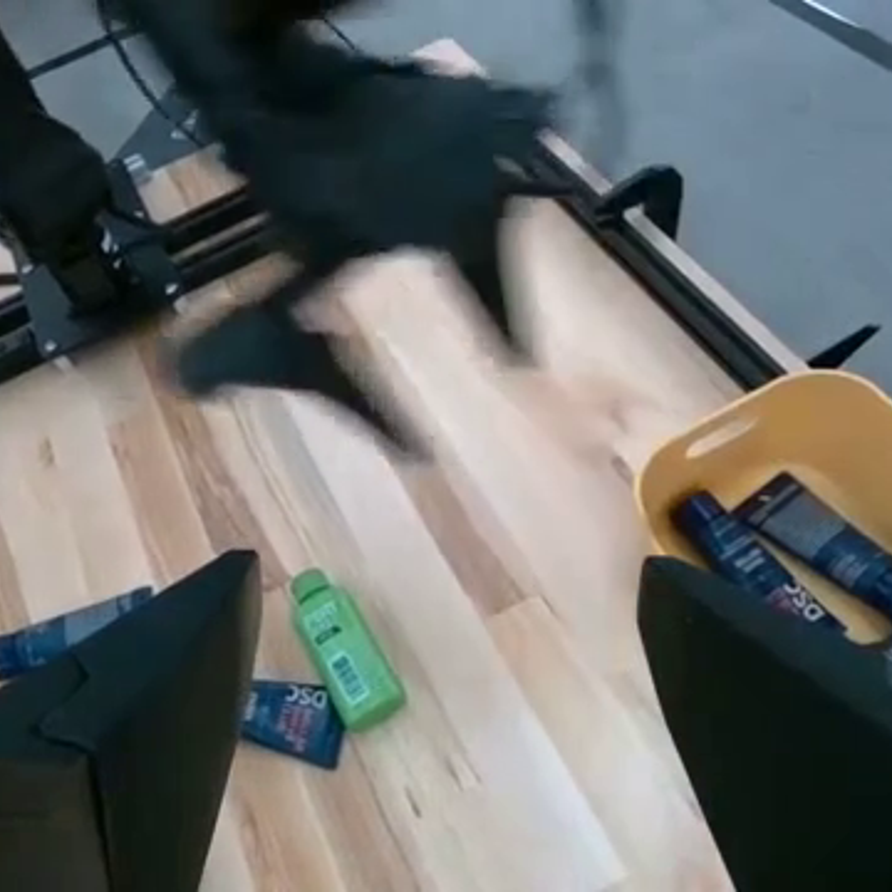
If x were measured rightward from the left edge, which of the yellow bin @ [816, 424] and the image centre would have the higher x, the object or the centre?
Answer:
The object.
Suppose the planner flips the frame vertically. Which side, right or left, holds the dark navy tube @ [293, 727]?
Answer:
Left.
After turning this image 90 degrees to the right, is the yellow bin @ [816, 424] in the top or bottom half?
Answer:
Bottom.
